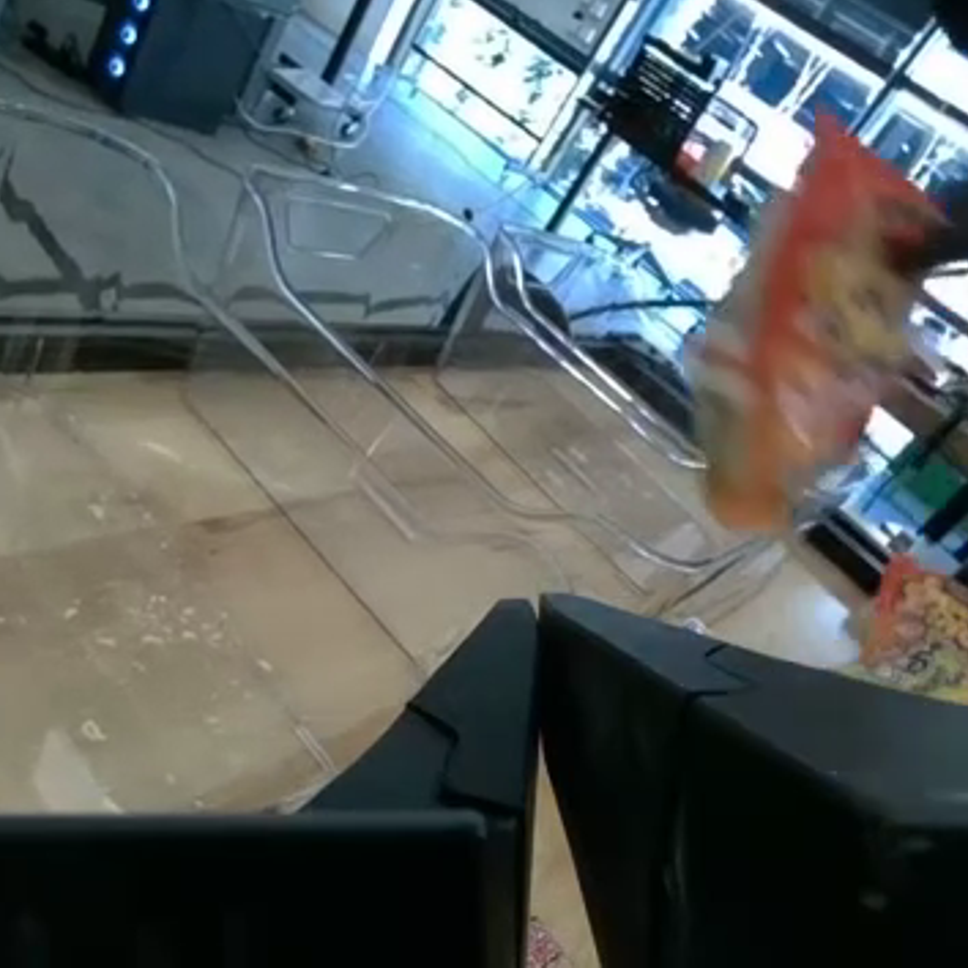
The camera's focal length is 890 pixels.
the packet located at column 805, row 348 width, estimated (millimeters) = 59
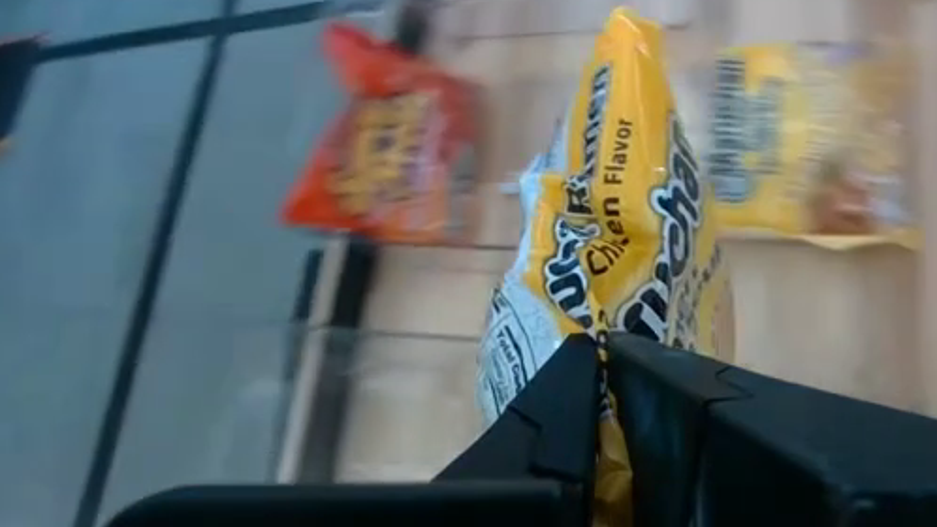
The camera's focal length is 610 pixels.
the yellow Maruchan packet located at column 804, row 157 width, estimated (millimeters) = 100
